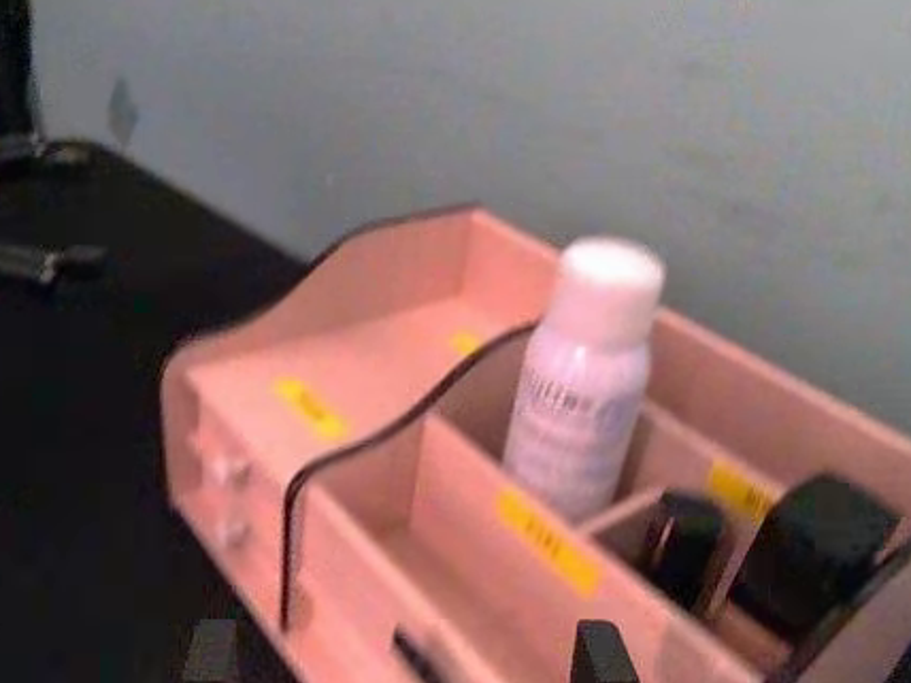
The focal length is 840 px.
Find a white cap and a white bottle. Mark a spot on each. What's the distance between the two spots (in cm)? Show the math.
White cap: pixel (607, 296), depth ≈ 27.2 cm
White bottle: pixel (588, 360), depth ≈ 28.4 cm
Offset in the image plane ≈ 2.1 cm
Depth offset = 28.4 − 27.2 = 1.2 cm
Straight-line distance = √(offset in the image plane² + depth offset²) = √(2.1² + 1.2²) = 2.4 cm
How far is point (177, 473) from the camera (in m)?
0.429
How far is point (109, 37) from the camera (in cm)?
84.8
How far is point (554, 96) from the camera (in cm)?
48.4
